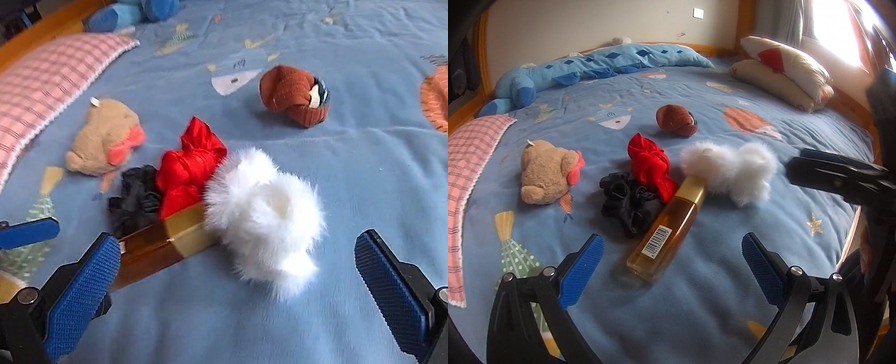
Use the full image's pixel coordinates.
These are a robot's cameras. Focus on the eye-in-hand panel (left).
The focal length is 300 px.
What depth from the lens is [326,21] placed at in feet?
1.639

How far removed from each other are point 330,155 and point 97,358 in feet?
0.860

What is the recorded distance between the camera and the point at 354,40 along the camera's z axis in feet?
1.340

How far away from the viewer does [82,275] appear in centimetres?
8.4

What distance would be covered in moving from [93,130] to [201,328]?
25.3 centimetres

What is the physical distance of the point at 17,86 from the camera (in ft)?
1.684

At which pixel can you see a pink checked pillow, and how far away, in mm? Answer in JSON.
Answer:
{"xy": [14, 122], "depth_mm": 446}

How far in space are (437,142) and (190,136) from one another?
238 mm

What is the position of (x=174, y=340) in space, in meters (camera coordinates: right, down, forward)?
(-0.035, 0.111, 0.184)

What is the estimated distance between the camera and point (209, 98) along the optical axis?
1.299 ft

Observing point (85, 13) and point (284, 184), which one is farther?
point (85, 13)

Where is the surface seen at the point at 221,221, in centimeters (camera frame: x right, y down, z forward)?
(-0.1, 2.5, 18.7)

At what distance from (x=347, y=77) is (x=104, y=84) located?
515 millimetres

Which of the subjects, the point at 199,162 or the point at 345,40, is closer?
the point at 199,162

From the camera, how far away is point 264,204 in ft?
0.541

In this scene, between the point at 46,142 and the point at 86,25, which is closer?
the point at 46,142

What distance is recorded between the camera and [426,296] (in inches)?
2.58

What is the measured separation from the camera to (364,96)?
0.990 feet
